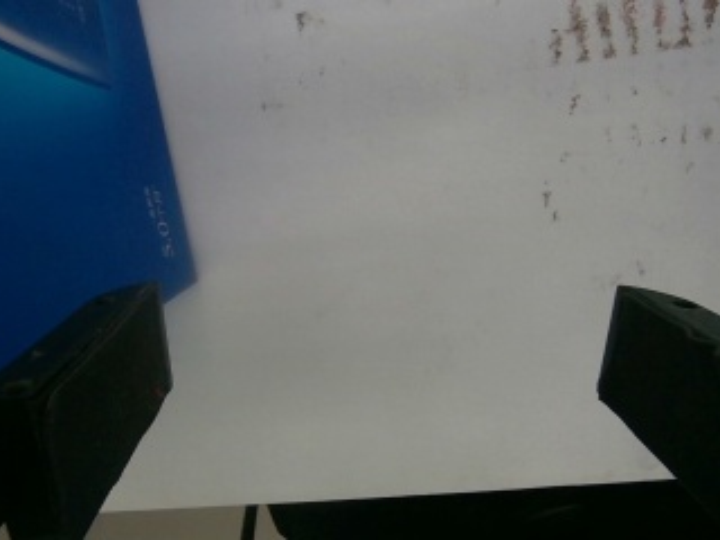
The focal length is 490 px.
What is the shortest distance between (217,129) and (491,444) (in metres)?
0.222

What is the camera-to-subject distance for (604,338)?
25.9 cm

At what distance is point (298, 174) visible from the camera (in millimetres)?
242

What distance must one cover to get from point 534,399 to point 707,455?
20.3 centimetres

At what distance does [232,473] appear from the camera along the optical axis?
280 mm

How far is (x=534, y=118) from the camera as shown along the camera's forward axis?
234 mm

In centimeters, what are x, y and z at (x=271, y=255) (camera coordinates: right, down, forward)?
(-4.6, -0.8, 25.1)

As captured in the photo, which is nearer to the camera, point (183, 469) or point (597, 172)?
point (597, 172)

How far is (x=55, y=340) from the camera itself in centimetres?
7.1

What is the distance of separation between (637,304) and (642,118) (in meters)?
0.185

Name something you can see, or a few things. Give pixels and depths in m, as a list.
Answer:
- box (1, 192): 0.123 m

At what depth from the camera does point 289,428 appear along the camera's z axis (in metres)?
0.273

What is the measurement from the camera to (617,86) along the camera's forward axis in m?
0.231

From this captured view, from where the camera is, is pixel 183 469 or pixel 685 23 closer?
pixel 685 23

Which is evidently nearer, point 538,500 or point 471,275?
point 471,275

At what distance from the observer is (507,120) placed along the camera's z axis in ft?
0.770

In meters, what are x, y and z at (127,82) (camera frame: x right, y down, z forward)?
(-0.099, -0.080, 0.201)

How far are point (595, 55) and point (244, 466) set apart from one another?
279 mm
